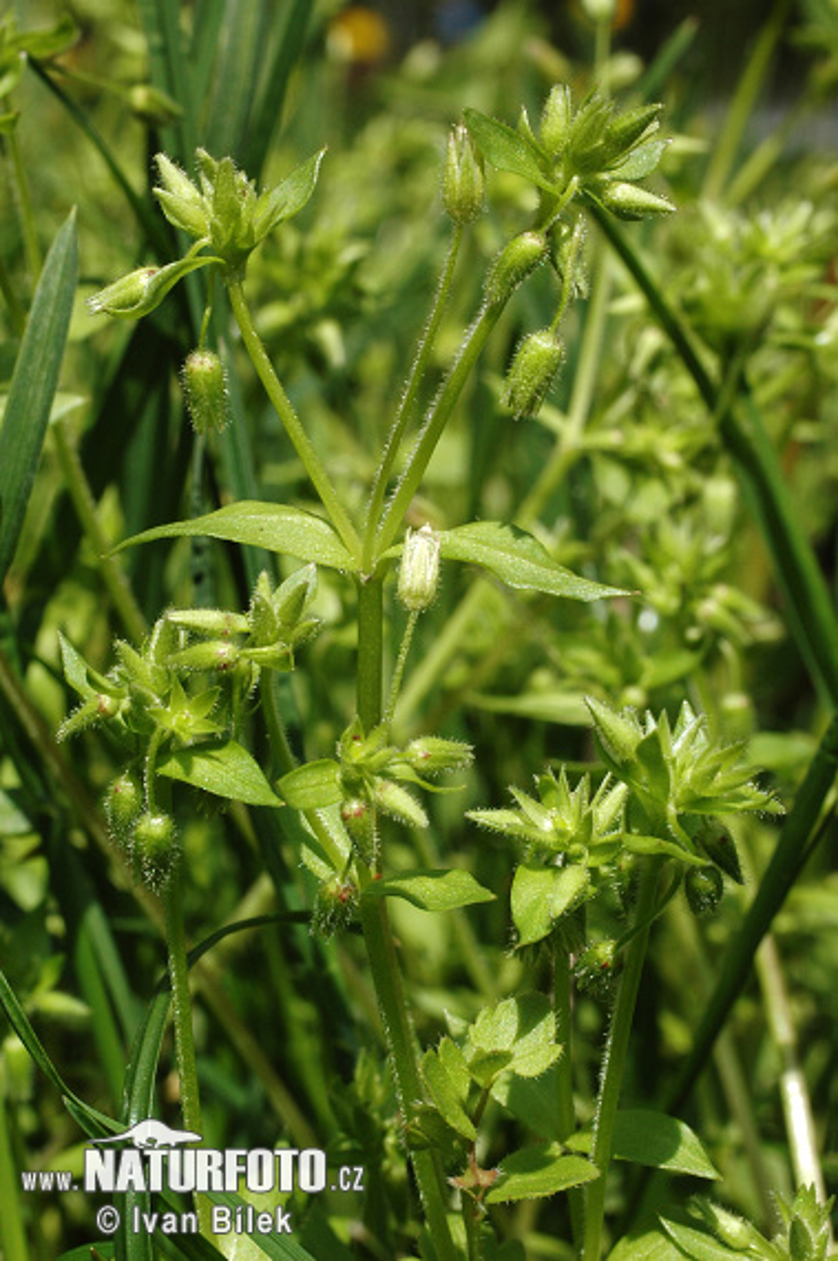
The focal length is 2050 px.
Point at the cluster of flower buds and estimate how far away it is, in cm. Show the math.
Pixel: (390, 777)
Endpoints: (341, 806), (452, 740)
Size in pixels = √((452 - 341)² + (806 - 740)²) = 129 px
Actual size ≈ 1.0 cm
Distance from the camera = focal length · actual size / size in pixels = 2050 · 1.0 / 129 = 15.9 cm
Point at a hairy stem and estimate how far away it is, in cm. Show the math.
Pixel: (617, 1063)
Endpoints: (587, 1257), (653, 859)
Size in pixels = √((653 - 587)² + (1257 - 859)²) = 403 px
Actual size ≈ 3.2 cm
Distance from the camera = focal length · actual size / size in pixels = 2050 · 3.2 / 403 = 16.3 cm
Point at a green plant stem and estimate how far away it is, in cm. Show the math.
Pixel: (385, 939)
Endpoints: (359, 587), (438, 1257)
Size in pixels = √((438 - 359)² + (1257 - 587)²) = 675 px
Actual size ≈ 5.4 cm
Distance from the camera = focal length · actual size / size in pixels = 2050 · 5.4 / 675 = 16.4 cm
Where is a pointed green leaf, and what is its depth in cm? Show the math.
Pixel: (262, 532)
Endpoints: (127, 538), (341, 543)
Size in pixels = √((341 - 127)² + (543 - 538)²) = 214 px
Actual size ≈ 1.7 cm
Distance from the camera = focal length · actual size / size in pixels = 2050 · 1.7 / 214 = 16.3 cm
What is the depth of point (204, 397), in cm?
16.5
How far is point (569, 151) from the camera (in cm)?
15.9
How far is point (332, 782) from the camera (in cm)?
16.1
